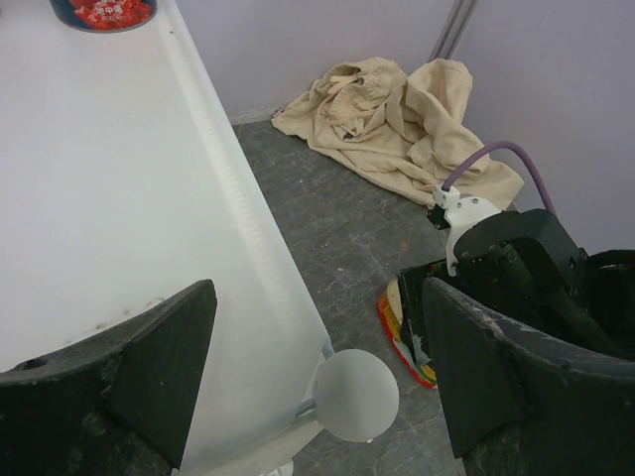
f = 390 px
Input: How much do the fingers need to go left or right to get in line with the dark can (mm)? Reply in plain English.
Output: It comes to 156mm to the left.
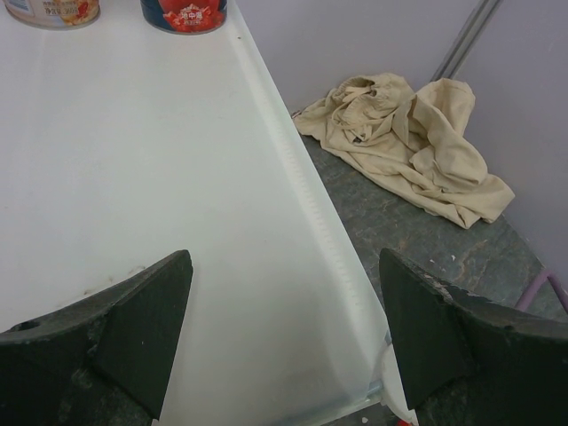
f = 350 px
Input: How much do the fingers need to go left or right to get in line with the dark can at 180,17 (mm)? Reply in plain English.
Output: It comes to 83mm to the left.
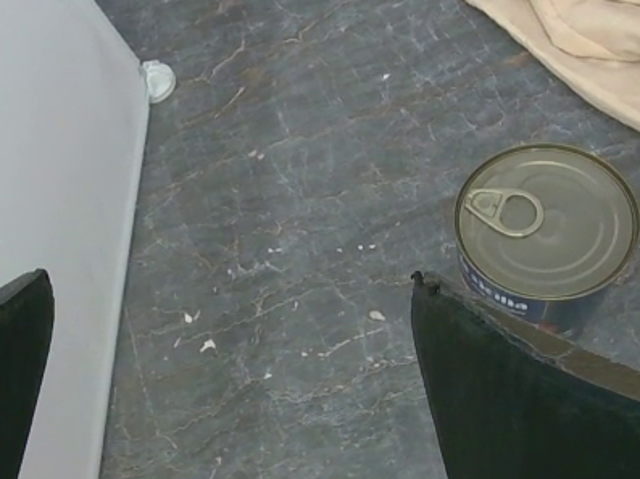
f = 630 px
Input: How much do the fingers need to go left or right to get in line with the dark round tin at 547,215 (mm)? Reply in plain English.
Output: It comes to 139mm to the right.
